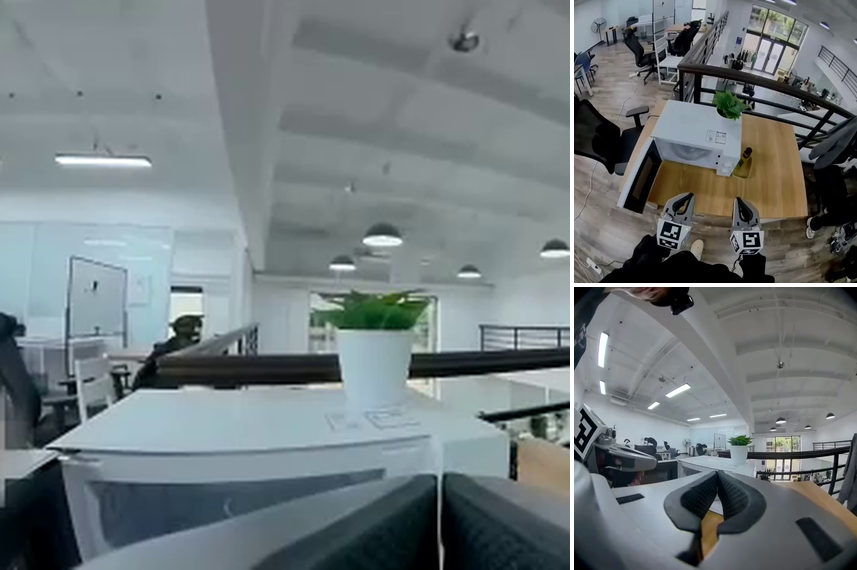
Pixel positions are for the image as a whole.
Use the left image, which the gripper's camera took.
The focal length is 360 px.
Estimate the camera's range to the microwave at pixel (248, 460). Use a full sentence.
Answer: Measured from the camera, the microwave at pixel (248, 460) is 0.329 metres away.
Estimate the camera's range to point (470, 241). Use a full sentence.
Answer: Measured from the camera, point (470, 241) is 6.338 metres away.
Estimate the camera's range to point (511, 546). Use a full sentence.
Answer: Measured from the camera, point (511, 546) is 0.057 metres away.
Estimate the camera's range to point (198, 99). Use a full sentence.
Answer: Measured from the camera, point (198, 99) is 4.545 metres away.
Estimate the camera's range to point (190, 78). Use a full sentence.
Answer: Measured from the camera, point (190, 78) is 4.108 metres away.
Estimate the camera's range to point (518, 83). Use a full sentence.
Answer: Measured from the camera, point (518, 83) is 3.098 metres away.
